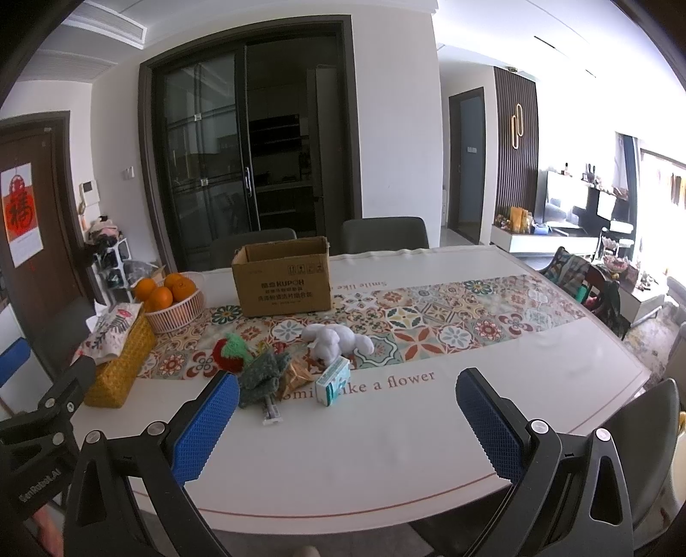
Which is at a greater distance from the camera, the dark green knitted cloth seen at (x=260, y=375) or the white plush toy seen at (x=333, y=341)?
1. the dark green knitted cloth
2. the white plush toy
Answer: 2.
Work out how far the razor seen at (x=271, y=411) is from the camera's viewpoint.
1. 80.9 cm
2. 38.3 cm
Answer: 2.
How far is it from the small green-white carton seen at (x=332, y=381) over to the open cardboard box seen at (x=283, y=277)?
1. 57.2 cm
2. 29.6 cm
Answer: 2.
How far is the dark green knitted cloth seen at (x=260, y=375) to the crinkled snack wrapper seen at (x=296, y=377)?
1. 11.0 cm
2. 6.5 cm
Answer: 2.
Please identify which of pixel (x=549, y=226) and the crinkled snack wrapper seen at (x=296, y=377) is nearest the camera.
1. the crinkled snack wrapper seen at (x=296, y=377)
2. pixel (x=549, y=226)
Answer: 1.
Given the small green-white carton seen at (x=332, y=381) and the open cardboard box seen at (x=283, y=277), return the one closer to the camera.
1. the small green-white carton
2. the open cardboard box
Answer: 1.
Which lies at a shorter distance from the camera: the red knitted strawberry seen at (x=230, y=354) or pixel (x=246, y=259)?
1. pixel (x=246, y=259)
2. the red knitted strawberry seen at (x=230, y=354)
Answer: 2.
